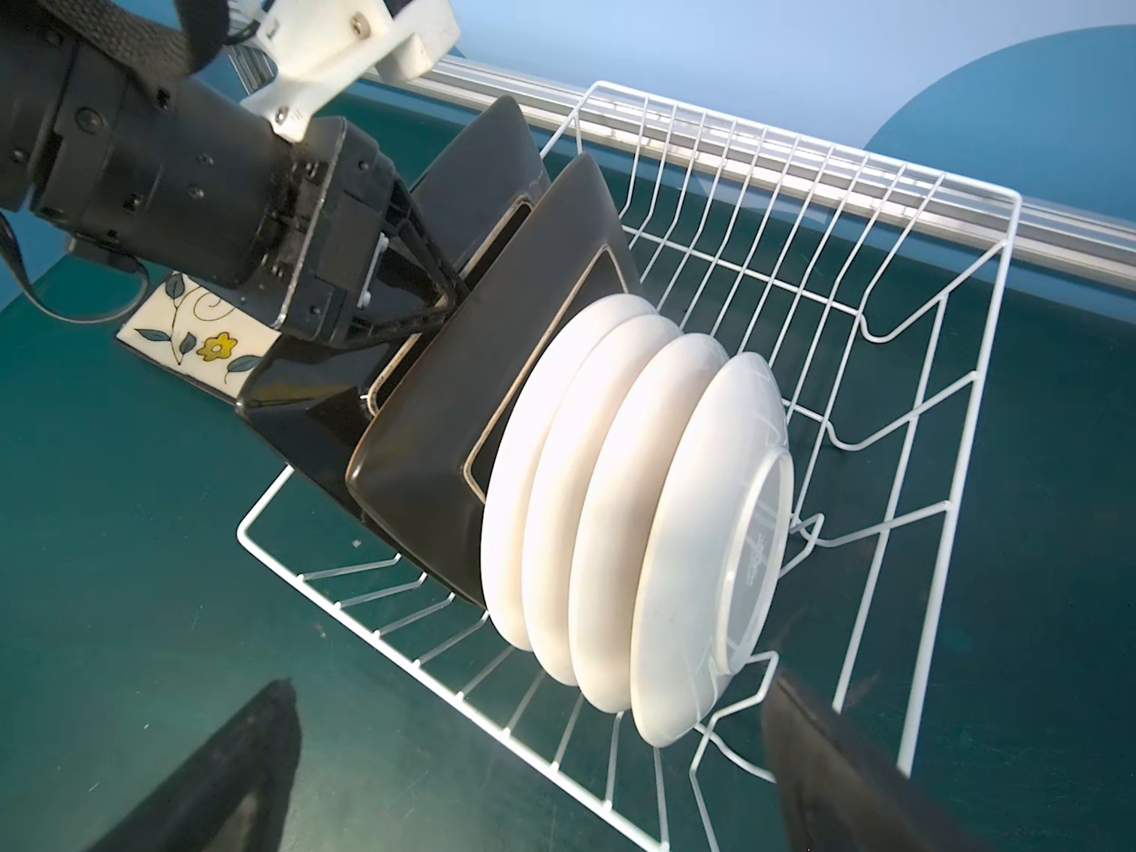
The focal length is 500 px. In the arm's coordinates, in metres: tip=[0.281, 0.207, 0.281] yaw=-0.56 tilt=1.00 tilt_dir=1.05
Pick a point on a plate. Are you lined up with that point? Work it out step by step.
Plate: at (618, 358)
Spot straight below the gripper: (544, 720)
Error right in the image ~ 0.043 m
Error up in the image ~ 0.136 m
Image right, in the arm's axes = (cos(yaw), sin(yaw)) = (cos(-0.56), sin(-0.56)) = (0.847, -0.531)
Image up, in the arm's axes = (-sin(yaw), cos(yaw)) = (0.531, 0.847)
Move = error right * image right + error up * image up = 0.043 * (0.847, -0.531) + 0.136 * (0.531, 0.847) = (0.109, 0.092) m
Goal = tip + move = (0.281, 0.207) + (0.109, 0.092) = (0.390, 0.299) m
Distance to move = sqrt(0.109**2 + 0.092**2) = 0.143 m
Lined up (within 0.02 m)? 0.143 >= 0.02, so no
